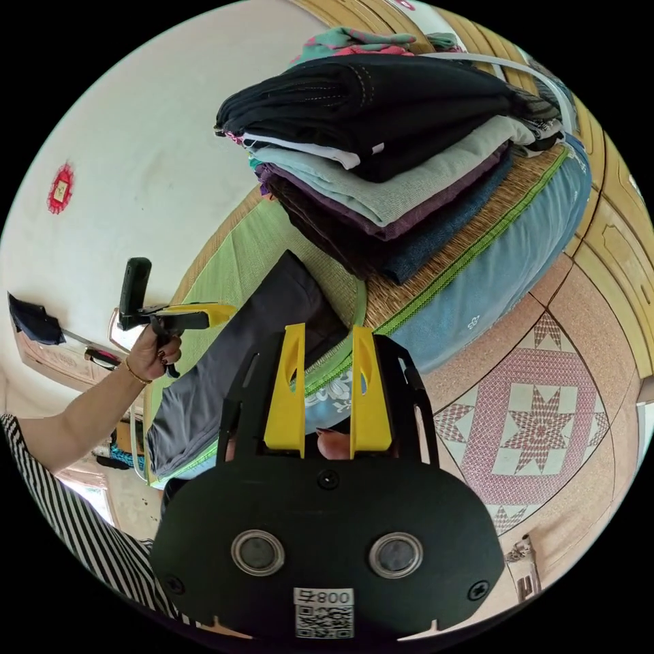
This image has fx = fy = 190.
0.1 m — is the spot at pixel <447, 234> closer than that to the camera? No.
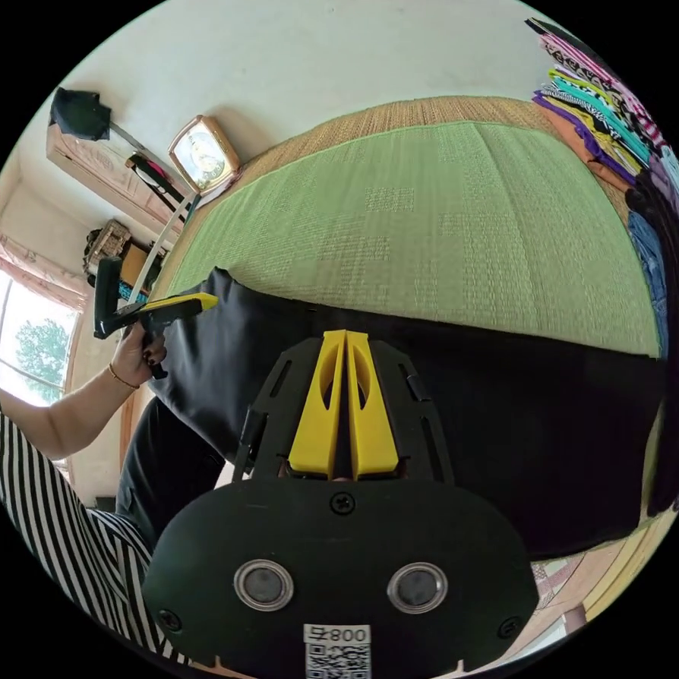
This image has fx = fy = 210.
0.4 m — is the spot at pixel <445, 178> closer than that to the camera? Yes.
